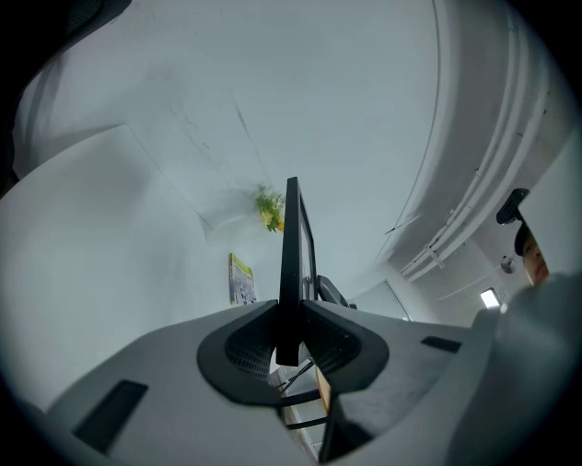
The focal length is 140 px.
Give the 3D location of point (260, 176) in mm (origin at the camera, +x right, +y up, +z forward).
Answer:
(-115, 211, 490)

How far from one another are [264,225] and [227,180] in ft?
0.70

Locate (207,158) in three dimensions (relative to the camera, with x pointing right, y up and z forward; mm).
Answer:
(-268, 240, 378)

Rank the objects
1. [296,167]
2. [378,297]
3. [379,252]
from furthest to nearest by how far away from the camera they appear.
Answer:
[378,297], [379,252], [296,167]

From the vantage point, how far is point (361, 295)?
7.325 ft

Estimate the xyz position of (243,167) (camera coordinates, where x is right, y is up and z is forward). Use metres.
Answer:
(-0.165, 0.230, 0.444)

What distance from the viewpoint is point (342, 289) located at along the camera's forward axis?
2.31 m

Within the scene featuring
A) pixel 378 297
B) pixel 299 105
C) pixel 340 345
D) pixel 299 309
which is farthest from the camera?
pixel 378 297

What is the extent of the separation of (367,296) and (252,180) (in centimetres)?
265.1

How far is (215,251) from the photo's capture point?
0.52 m

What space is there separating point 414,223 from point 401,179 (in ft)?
4.09

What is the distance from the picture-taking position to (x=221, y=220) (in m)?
0.56

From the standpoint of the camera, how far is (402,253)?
235.1cm

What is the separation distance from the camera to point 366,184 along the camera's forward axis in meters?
0.71

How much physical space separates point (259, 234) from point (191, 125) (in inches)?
20.75

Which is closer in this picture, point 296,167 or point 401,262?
point 296,167

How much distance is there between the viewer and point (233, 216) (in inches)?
22.41

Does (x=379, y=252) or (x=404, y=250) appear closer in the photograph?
(x=379, y=252)

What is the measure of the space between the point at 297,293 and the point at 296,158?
50.4 centimetres

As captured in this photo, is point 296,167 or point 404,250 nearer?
point 296,167

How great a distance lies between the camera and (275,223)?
0.53 metres

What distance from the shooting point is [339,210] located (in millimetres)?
792

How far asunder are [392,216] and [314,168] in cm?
104.5
